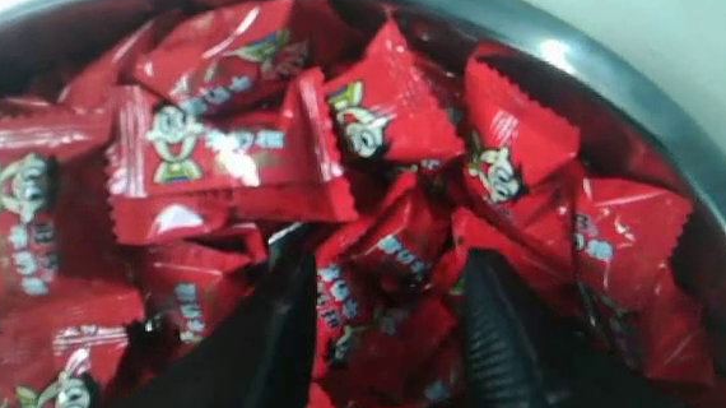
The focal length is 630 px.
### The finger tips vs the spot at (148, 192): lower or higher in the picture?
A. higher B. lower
B

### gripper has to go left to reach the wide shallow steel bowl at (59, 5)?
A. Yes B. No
A

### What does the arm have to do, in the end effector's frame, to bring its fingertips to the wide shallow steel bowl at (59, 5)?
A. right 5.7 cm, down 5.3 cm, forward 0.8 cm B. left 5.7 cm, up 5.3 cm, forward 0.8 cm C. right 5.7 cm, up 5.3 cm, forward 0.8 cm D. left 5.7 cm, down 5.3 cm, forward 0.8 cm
B

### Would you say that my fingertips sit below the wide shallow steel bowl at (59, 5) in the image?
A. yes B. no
A

